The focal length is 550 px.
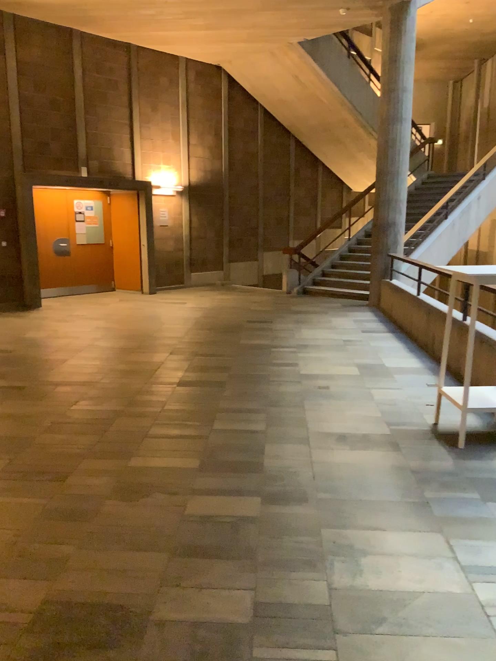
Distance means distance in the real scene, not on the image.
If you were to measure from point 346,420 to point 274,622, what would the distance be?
7.22 feet

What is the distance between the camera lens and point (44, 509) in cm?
291

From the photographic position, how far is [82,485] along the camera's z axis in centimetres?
316

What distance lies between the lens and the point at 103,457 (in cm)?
354

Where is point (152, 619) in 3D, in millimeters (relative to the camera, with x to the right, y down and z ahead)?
(-363, 1138, 2111)

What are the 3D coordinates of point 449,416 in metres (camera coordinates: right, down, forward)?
(1.53, 0.70, 4.16)

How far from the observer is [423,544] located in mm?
2590

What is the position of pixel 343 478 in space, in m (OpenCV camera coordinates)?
(0.57, 0.92, 3.26)

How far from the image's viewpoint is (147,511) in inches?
113

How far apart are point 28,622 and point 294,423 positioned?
7.79ft

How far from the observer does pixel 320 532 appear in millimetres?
2693

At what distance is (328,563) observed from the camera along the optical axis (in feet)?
8.05

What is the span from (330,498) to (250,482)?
0.47m

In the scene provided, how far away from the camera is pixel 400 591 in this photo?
7.44 ft

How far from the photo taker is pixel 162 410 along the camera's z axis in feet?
14.3

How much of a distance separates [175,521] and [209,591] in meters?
0.57

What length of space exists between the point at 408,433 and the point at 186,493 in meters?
1.72
